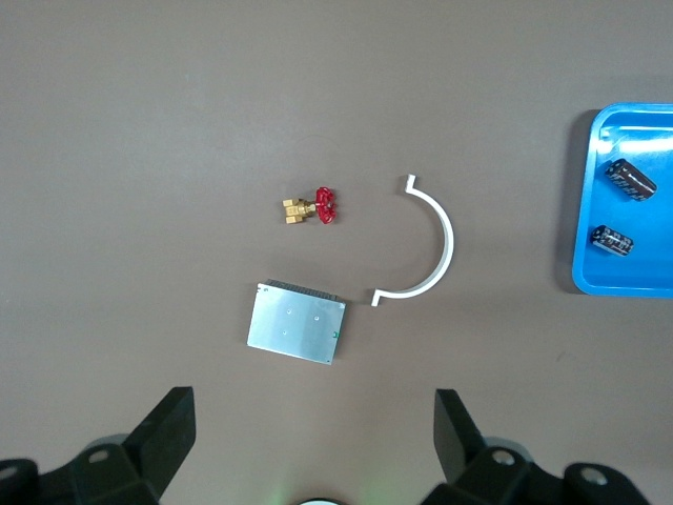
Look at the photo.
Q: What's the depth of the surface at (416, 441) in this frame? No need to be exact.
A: 66 cm from the camera.
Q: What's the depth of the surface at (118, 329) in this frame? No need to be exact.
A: 65 cm from the camera.
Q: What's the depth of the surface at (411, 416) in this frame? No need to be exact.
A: 65 cm from the camera.
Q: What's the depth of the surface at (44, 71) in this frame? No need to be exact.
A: 59 cm from the camera.
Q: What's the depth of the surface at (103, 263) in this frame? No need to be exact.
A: 63 cm from the camera.
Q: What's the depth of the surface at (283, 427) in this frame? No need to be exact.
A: 67 cm from the camera.
